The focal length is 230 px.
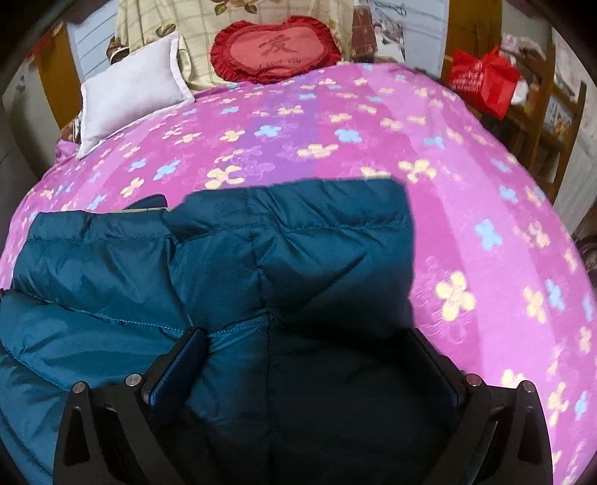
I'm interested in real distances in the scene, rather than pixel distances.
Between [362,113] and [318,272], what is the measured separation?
1.077 feet

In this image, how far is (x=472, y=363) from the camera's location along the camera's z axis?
111 millimetres

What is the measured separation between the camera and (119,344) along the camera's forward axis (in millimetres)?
120

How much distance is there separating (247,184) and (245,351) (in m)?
0.159

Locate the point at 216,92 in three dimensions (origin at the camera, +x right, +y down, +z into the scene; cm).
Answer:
(-25.9, -53.0, 52.8)

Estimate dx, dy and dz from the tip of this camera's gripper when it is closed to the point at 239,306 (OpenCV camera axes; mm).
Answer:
(-37, -12, 0)

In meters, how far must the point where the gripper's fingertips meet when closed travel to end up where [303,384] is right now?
0.034

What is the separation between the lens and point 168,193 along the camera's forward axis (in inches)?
8.64

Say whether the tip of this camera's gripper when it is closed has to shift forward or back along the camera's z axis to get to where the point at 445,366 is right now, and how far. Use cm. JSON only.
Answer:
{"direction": "back", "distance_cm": 5.7}

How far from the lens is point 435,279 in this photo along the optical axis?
0.148m

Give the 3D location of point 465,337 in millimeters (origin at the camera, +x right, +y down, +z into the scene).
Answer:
(114, 50, 122)

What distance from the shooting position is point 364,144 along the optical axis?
25.0 cm

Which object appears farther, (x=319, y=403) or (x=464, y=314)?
(x=464, y=314)

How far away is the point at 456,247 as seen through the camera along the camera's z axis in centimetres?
16.3

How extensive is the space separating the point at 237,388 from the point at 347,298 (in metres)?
0.078

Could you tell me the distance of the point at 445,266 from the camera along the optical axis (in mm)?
154

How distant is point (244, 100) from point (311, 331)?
0.481 metres

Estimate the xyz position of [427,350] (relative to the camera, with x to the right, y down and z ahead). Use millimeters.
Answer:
(57, 39, 86)

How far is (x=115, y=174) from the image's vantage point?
0.908 feet

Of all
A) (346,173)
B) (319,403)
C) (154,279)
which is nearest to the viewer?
(319,403)

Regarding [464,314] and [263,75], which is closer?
[464,314]

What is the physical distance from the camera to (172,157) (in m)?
0.268

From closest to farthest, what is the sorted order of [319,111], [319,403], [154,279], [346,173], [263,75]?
[319,403], [154,279], [346,173], [319,111], [263,75]

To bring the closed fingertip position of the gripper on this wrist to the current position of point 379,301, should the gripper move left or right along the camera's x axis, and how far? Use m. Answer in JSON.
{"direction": "right", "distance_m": 0.044}

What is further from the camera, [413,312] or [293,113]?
[293,113]

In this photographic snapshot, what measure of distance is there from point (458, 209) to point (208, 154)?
300mm

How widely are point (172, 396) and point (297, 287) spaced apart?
0.281ft
